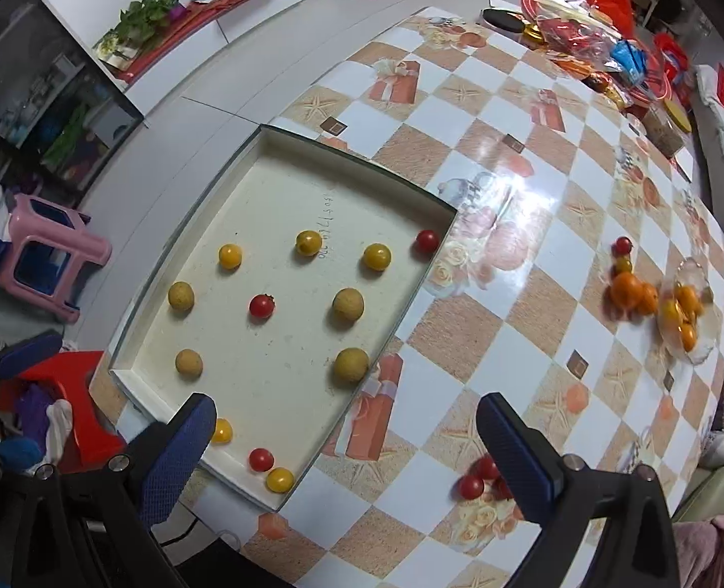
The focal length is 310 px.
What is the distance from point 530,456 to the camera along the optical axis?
6.9 centimetres

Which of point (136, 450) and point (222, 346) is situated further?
point (222, 346)

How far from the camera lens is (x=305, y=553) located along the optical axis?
0.213 m

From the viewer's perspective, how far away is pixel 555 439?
22.8 cm

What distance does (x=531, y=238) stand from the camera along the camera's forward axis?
0.890ft

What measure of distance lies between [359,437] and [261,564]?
17.8 cm

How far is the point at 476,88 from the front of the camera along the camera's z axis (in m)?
0.319

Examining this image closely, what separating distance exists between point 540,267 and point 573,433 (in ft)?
0.548

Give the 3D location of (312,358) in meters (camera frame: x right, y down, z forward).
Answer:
(-0.041, 0.053, 0.250)

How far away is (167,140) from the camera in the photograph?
1.017m

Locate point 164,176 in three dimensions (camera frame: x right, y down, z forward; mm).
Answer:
(-762, -474, 974)

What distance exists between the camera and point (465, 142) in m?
0.299

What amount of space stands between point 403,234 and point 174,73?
1.477 m

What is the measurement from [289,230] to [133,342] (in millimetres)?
193

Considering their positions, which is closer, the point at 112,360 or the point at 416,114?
the point at 112,360

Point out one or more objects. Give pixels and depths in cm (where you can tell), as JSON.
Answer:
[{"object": "shallow cream tray", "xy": [383, 310], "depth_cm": 25.9}, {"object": "glass dish", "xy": [691, 312]}, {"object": "red stool", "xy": [75, 398]}]

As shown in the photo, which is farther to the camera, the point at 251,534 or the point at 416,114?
the point at 416,114

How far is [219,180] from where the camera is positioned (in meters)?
0.259
